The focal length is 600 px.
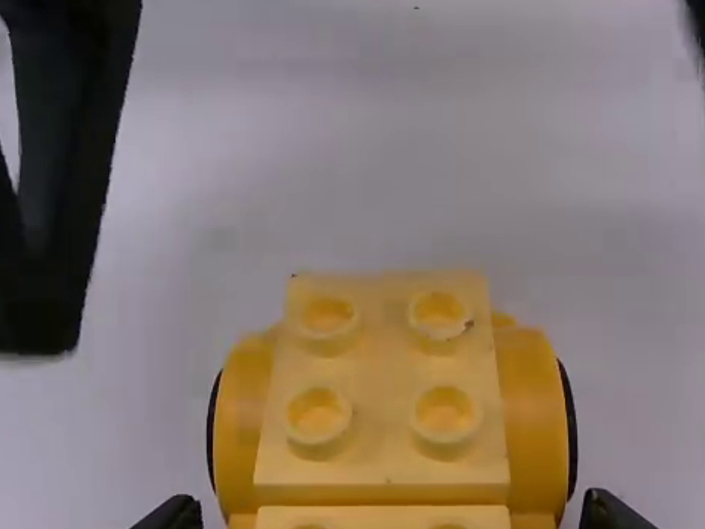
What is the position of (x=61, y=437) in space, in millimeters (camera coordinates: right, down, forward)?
(-63, 37, 130)

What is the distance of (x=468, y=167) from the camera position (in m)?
0.181

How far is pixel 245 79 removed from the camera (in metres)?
0.233

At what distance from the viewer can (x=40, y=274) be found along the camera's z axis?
0.077 m

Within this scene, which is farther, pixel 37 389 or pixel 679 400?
pixel 37 389

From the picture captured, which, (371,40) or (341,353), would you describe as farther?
(371,40)

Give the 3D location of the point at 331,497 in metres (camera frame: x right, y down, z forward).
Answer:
(-0.003, 0.029, 0.073)

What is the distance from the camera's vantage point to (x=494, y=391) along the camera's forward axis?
7.8 centimetres

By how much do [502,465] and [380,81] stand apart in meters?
0.176

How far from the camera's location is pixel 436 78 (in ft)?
0.722

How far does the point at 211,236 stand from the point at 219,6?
0.158 metres

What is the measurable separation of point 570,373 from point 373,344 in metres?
0.062

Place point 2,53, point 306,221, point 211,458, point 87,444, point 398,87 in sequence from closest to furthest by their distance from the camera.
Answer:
point 211,458, point 87,444, point 306,221, point 398,87, point 2,53

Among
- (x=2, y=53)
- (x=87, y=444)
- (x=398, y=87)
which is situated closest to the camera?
(x=87, y=444)

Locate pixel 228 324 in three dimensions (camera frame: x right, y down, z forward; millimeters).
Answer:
(-30, 15, 147)

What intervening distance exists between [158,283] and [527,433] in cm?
10.8

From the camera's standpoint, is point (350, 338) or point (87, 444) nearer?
point (350, 338)

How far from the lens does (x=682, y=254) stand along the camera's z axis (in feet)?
0.484

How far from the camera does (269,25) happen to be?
0.264 m

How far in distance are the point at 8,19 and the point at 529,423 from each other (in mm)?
105

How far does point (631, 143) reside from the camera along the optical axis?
18.2 cm

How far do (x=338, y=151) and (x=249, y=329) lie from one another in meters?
0.074

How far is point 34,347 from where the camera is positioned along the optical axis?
74 mm
